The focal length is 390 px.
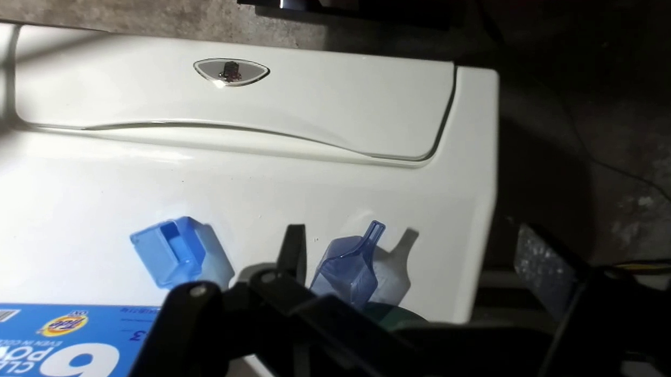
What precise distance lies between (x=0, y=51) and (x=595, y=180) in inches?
64.09

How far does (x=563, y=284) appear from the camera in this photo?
0.422 ft

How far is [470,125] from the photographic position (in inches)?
19.29

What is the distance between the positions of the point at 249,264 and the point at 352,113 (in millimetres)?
235

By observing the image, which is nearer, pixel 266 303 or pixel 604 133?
pixel 266 303

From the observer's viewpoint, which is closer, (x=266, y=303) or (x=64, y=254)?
(x=266, y=303)

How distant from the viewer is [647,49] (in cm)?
127.7

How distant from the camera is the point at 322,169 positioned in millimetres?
477

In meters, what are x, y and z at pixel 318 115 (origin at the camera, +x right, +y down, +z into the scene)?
(-0.021, -0.089, 0.485)

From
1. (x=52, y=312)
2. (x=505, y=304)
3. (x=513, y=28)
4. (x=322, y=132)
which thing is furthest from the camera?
(x=505, y=304)

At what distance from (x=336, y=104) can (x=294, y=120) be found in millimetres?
56

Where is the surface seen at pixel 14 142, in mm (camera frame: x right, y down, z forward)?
(-388, -56, 483)

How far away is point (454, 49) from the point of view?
4.323 feet

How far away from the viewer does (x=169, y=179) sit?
1.579 feet

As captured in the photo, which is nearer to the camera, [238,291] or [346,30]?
[238,291]

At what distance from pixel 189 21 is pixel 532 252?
146.1cm

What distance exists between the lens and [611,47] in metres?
1.283

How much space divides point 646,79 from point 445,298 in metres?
1.291

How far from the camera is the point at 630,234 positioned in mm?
1447

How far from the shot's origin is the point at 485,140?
1.597ft

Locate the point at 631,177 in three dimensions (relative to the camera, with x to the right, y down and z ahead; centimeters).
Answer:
(104.9, -4.0, 139.0)

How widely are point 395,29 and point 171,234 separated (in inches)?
42.71

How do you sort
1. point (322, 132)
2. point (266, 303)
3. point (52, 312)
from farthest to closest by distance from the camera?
point (52, 312), point (322, 132), point (266, 303)
